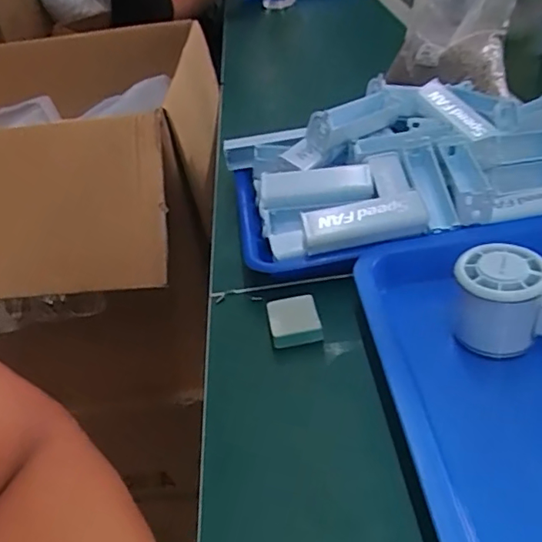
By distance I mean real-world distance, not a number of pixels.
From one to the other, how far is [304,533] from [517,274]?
0.208 metres

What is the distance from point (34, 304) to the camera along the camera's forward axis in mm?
577

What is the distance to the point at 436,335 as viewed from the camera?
0.451 m

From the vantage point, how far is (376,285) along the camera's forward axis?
1.509 feet

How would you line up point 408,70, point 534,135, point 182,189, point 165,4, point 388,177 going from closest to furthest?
point 534,135, point 388,177, point 182,189, point 408,70, point 165,4

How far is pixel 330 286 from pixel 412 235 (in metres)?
0.081

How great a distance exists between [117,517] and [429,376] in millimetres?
265

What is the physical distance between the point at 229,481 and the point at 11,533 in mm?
134

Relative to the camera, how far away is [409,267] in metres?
0.457

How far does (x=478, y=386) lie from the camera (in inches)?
16.01

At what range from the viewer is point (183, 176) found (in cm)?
64.0

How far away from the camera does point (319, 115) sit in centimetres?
54.3

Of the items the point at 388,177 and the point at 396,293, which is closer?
the point at 396,293

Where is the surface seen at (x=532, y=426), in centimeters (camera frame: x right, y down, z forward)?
(19.2, 11.4, 41.1)

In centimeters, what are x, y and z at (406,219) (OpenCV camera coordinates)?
(11.2, -4.3, 46.0)

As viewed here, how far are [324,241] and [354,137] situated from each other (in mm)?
148

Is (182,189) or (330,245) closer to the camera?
(330,245)

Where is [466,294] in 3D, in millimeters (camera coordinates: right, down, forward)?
(130, 16, 370)

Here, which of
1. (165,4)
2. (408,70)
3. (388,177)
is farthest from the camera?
(165,4)

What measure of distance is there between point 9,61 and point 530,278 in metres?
1.139

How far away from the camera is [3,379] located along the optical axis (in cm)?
30.2

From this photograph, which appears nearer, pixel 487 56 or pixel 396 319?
pixel 396 319

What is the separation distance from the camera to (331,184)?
529 mm
